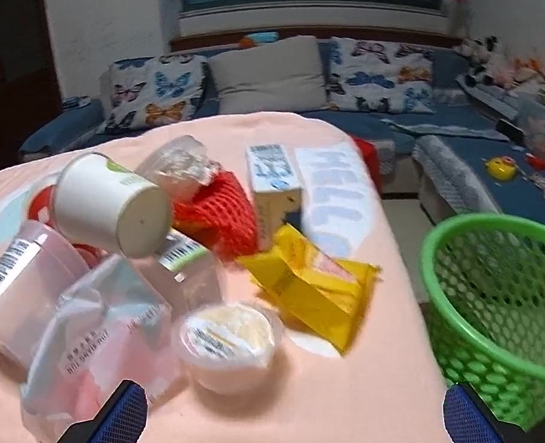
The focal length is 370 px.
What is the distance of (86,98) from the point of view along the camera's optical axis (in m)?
1.90

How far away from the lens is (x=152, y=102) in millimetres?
1868

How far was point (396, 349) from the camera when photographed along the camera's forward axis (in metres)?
0.23

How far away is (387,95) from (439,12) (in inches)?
54.86

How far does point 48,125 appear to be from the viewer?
1604mm

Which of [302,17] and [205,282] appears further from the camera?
[302,17]

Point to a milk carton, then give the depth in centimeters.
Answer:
[274, 187], 30.6 centimeters

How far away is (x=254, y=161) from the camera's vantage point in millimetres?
350

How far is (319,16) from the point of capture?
2475mm

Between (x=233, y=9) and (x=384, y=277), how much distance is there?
2.75 m

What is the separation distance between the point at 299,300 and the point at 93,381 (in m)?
0.14

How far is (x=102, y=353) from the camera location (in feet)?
0.63

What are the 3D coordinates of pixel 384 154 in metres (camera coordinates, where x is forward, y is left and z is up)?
(1.556, -0.487, 0.306)

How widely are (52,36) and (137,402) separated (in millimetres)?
2679

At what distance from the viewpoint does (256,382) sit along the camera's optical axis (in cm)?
20.2

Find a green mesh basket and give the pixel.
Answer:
(524, 306)

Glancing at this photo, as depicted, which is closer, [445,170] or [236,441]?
[236,441]

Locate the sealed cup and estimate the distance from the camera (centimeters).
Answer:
[229,342], 20.8 centimeters

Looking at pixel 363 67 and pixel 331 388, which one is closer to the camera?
pixel 331 388

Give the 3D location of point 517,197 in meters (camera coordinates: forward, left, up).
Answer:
(1.019, -0.796, 0.108)
